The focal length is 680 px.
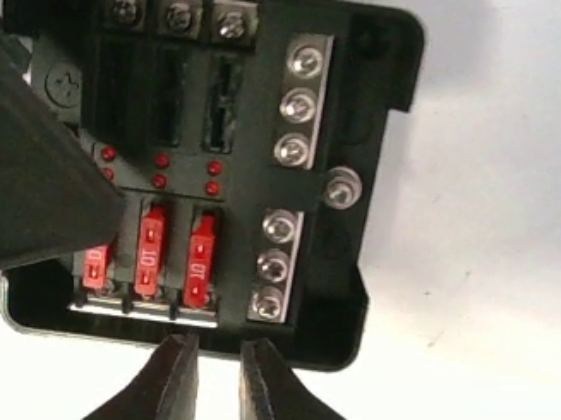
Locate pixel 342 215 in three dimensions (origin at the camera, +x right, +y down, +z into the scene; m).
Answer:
(0.015, 0.002, 0.174)

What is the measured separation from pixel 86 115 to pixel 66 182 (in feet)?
0.134

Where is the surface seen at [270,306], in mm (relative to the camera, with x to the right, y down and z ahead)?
(-3, 25, 172)

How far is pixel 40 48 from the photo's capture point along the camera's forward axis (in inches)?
6.09

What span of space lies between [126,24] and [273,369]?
0.273 ft

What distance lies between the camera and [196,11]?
0.490 ft

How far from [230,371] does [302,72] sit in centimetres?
10.1

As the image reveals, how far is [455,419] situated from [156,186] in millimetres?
128

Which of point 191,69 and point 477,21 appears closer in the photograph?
point 191,69

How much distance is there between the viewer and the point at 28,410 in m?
0.214

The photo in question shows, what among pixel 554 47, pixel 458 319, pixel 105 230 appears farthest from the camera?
pixel 458 319

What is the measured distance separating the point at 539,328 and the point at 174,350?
0.128 meters

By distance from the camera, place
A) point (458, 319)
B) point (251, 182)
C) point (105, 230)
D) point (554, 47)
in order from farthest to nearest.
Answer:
point (458, 319) > point (554, 47) > point (251, 182) > point (105, 230)

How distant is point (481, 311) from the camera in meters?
0.207

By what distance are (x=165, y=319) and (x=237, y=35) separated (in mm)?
72

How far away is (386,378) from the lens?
21.4 cm

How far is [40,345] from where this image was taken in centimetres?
20.6

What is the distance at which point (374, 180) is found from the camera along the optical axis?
0.175m

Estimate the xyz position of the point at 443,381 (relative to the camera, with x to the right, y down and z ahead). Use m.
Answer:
(0.052, 0.055, 0.214)

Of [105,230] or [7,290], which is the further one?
[7,290]

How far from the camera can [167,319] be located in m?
0.171

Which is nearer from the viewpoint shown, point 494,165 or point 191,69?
point 191,69

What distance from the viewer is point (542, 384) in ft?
0.708
